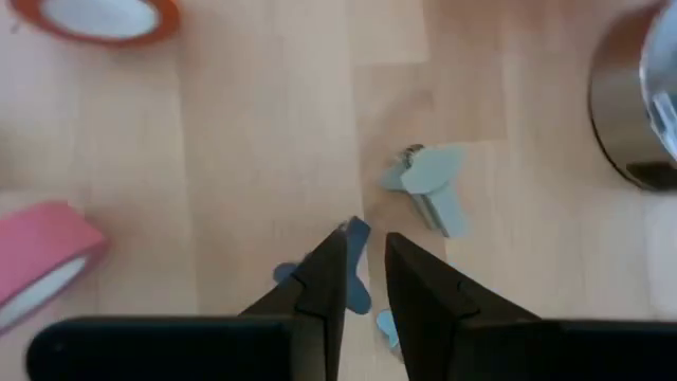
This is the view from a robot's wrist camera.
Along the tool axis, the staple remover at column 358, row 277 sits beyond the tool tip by 6.9cm.
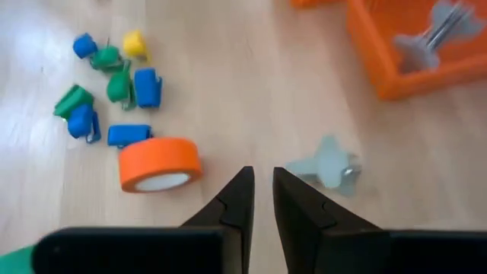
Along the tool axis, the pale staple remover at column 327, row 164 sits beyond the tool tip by 6.9cm.
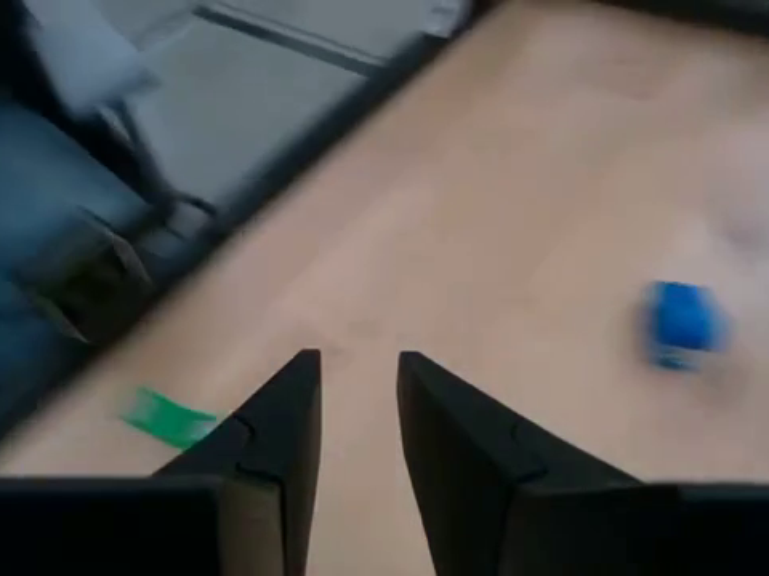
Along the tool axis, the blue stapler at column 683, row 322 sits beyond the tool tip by 10.5cm.
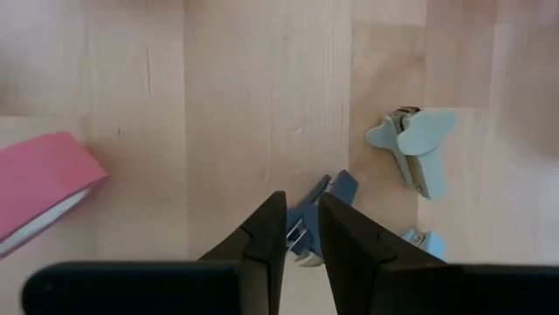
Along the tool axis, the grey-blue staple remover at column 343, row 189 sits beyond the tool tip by 5.1cm.
